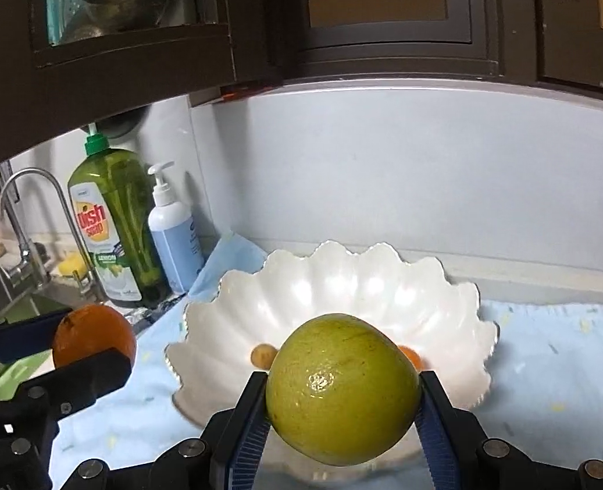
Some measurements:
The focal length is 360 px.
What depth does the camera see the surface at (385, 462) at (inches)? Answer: 7 inches.
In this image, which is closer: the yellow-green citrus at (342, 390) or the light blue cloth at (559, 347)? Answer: The yellow-green citrus.
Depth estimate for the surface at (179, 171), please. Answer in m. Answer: 0.48 meters.
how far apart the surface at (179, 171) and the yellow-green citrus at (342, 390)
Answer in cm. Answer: 46 centimeters.
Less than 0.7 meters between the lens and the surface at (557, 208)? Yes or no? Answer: Yes.
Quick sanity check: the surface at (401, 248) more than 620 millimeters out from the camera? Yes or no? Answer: No.
